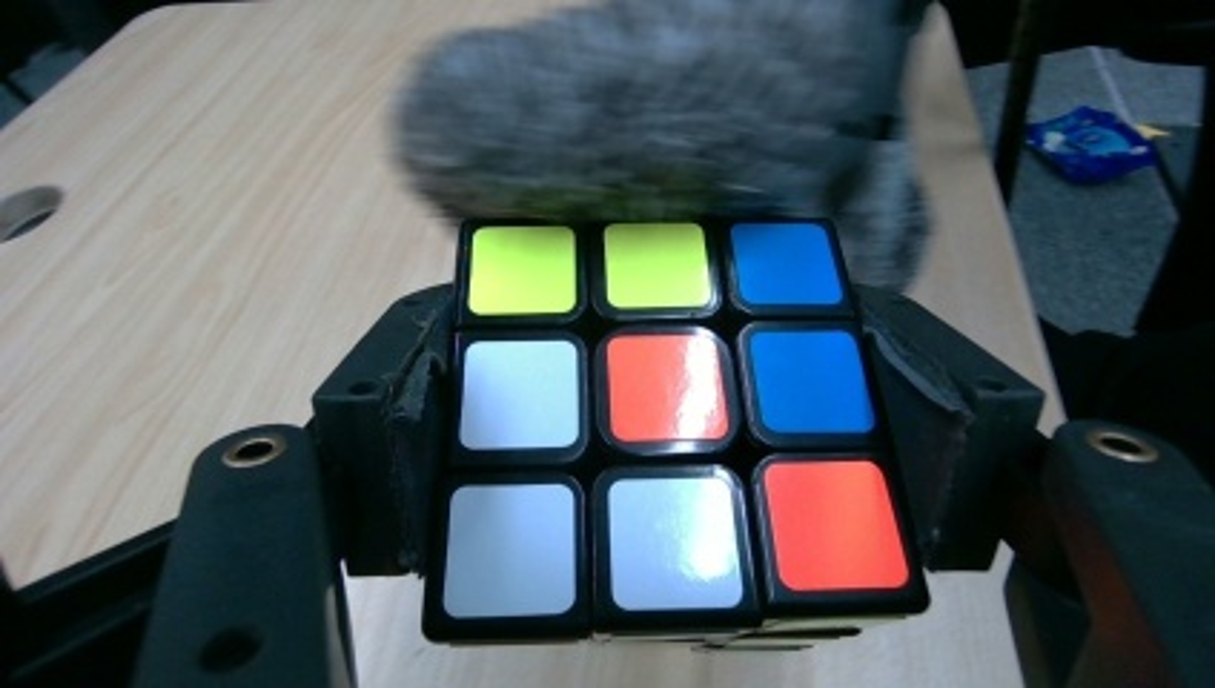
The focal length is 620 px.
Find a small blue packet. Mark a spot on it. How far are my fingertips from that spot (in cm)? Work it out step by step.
Where the fingertips would meet: at (663, 355), depth ~ 11.2 cm
Small blue packet: at (1093, 139), depth ~ 125.4 cm
Forward = object depth - fingertip depth = 125.4 - 11.2 = 114.2 cm
Right of the fingertips ~ 97.7 cm
Down from the fingertips ~ -42.0 cm
Total distance = sqrt(forward**2 + right**2 + down**2) = sqrt(114.2**2 + 97.7**2 + (-42.0)**2) = 156.0 cm
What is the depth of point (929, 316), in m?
0.092
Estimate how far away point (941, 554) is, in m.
0.078
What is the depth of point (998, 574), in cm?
18.0
